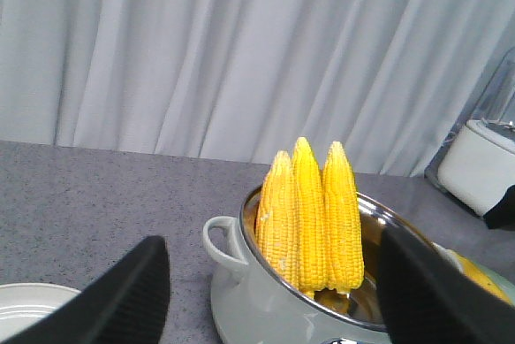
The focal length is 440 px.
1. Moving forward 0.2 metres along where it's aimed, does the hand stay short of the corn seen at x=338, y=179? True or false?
True
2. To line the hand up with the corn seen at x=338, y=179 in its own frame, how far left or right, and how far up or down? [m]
right by 0.086, down by 0.156
